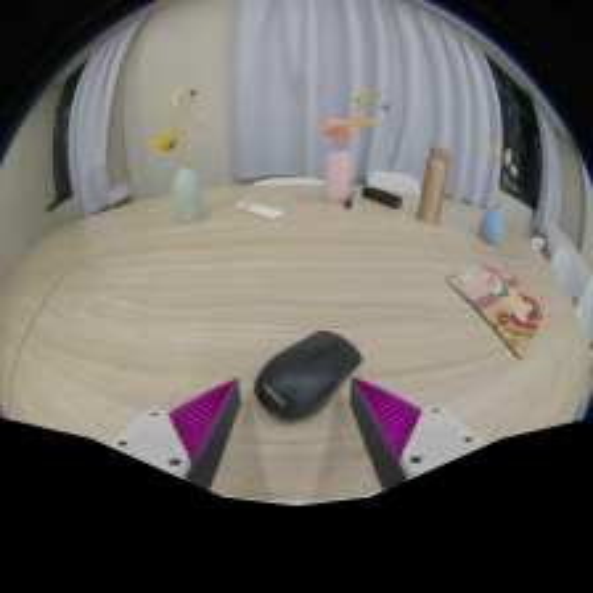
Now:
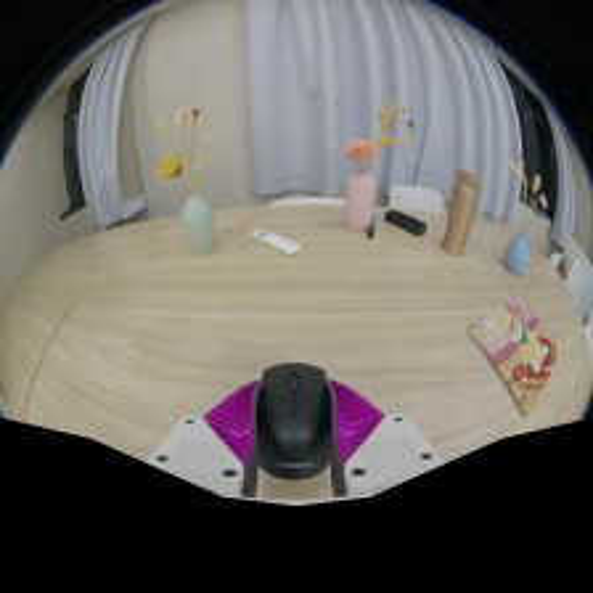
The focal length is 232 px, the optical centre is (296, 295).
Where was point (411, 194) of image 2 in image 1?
[389, 179]
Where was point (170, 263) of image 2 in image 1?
[159, 231]
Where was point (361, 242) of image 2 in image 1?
[339, 211]
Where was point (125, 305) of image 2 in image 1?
[115, 268]
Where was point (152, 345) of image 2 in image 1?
[141, 295]
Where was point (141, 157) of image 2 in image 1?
[128, 146]
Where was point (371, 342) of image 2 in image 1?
[354, 282]
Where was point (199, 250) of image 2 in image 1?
[187, 218]
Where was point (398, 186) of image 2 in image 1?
[376, 171]
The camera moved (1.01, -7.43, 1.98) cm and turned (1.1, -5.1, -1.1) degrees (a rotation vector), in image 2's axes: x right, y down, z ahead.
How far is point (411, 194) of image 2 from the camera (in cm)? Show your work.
In image 1: (389, 179)
Lens distortion: too large to triangulate
Depth ≈ 98.2 cm
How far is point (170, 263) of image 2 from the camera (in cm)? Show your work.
In image 1: (159, 231)
Lens distortion: too large to triangulate
Depth ≈ 47.8 cm
